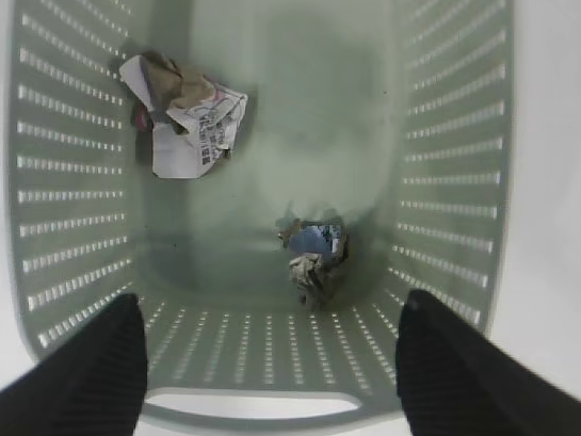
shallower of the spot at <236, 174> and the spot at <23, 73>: the spot at <23, 73>
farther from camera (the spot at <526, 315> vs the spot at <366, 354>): the spot at <526, 315>
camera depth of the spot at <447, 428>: 95mm
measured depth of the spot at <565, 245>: 256mm
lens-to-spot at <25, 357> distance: 251mm
